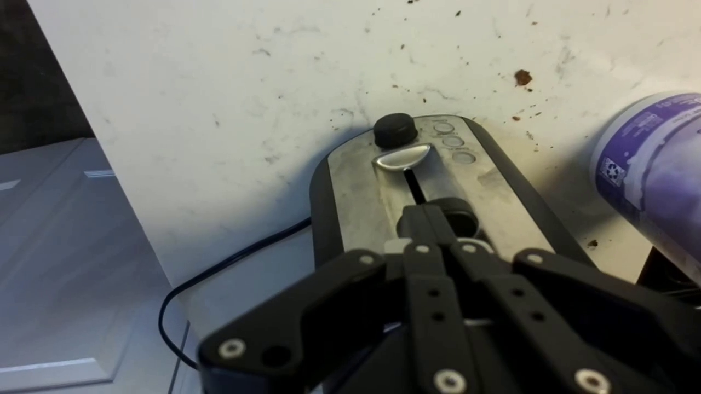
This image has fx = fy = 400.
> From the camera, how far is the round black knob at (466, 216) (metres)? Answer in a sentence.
In this image, the depth of the round black knob at (466, 216) is roughly 0.186 metres.
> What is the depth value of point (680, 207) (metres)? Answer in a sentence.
In this image, the depth of point (680, 207) is roughly 0.266 metres.
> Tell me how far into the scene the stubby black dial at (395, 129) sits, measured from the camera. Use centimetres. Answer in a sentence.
The camera sees the stubby black dial at (395, 129) at a depth of 25.9 centimetres.
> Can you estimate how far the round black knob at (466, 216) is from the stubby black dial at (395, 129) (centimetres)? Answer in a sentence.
Measured point to point, the stubby black dial at (395, 129) and the round black knob at (466, 216) are 9.4 centimetres apart.
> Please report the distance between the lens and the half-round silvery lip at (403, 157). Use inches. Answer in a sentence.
Relative to the camera, the half-round silvery lip at (403, 157) sits at a depth of 10.2 inches.
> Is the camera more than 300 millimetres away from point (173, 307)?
Yep.
